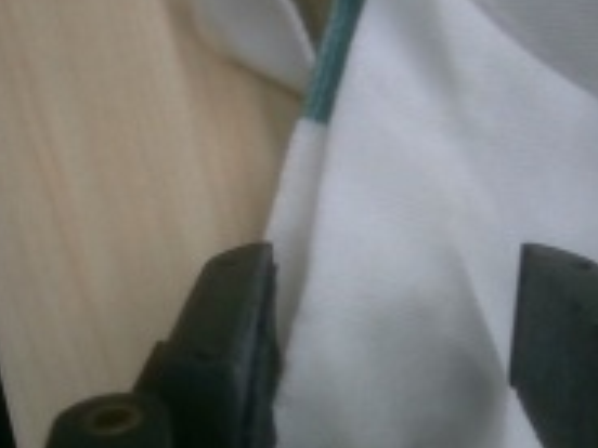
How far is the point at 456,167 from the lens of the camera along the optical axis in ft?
0.424

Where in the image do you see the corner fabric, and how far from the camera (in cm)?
(391,365), 12.0 cm

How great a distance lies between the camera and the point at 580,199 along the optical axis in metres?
0.134

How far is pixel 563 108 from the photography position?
0.135m

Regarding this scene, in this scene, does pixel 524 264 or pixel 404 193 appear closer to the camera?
pixel 524 264

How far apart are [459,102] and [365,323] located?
0.157 feet

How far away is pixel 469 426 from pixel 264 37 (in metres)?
0.083

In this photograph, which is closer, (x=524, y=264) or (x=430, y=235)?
(x=524, y=264)

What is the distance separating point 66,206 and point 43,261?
1.1cm

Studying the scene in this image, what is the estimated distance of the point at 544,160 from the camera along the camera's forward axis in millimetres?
134

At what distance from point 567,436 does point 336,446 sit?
0.052 metres

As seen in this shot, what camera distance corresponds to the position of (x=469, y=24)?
0.431 ft

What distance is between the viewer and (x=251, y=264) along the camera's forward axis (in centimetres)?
9.5

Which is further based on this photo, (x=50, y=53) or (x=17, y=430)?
(x=50, y=53)

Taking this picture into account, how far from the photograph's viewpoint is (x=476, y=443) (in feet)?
0.402

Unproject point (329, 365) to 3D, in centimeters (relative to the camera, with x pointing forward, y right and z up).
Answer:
(11.4, 0.5, -2.3)

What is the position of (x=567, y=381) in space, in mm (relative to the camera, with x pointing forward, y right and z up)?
(82, 32, -19)

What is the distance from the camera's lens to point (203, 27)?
0.146 metres
